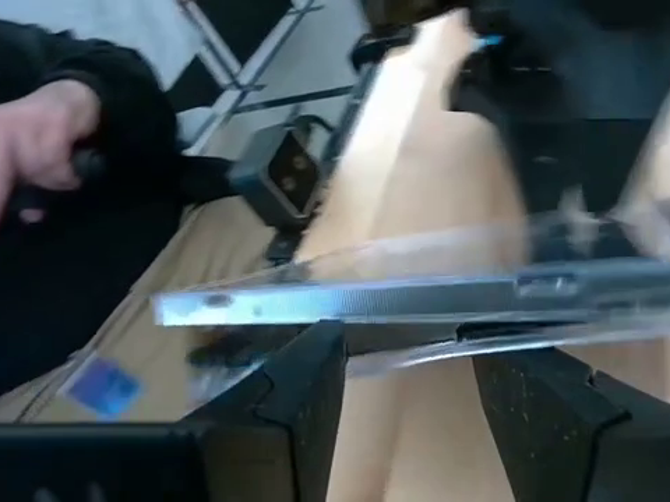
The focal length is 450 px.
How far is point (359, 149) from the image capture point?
12.10 inches

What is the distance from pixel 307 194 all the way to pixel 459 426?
0.16m

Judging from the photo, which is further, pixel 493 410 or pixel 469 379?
pixel 469 379

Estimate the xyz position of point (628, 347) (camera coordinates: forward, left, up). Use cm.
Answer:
(15.9, -10.8, -3.6)

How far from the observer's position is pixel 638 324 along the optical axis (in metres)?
0.09

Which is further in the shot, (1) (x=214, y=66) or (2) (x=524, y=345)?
(1) (x=214, y=66)

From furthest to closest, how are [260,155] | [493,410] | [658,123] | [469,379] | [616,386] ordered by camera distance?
[260,155], [469,379], [658,123], [493,410], [616,386]

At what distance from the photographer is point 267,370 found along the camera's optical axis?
0.08 meters

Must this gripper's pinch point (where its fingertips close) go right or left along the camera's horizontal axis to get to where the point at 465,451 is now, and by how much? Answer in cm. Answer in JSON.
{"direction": "right", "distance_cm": 2.9}

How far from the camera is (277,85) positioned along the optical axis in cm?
231.7

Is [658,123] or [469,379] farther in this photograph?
[469,379]

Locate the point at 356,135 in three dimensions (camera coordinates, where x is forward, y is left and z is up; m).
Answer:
(0.320, -0.016, 0.081)

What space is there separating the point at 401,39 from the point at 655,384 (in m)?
0.32

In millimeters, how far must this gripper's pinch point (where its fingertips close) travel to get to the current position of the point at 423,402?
87

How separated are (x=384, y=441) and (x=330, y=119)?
244 millimetres

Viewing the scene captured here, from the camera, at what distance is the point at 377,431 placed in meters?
0.18

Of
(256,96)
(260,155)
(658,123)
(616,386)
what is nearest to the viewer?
(616,386)

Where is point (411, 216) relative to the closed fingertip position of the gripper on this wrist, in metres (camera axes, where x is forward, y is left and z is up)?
(0.140, -0.023, 0.038)

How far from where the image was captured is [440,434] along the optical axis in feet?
0.56

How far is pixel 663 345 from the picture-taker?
155mm

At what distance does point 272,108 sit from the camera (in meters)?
2.18

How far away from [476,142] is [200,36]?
241.3cm

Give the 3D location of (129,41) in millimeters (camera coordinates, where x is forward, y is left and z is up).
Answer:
(2032, 885, 908)

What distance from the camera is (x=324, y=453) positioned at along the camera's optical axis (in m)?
0.08

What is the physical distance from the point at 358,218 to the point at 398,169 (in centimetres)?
4.2

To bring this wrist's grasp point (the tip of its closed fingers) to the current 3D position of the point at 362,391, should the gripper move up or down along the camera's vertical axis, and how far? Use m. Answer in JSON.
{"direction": "down", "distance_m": 0.042}
